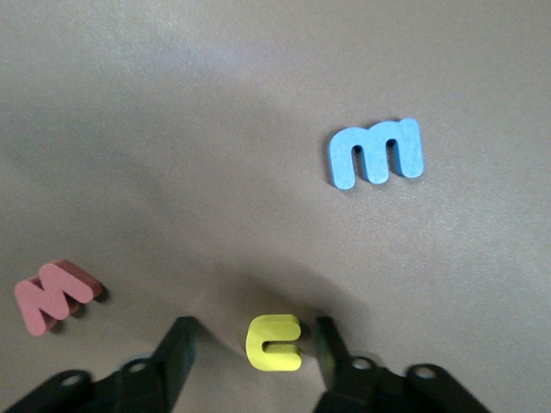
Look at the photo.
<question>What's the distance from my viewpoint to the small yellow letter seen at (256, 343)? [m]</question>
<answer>0.145</answer>
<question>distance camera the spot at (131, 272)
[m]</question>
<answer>0.150</answer>
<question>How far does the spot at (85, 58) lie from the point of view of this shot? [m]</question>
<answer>0.137</answer>
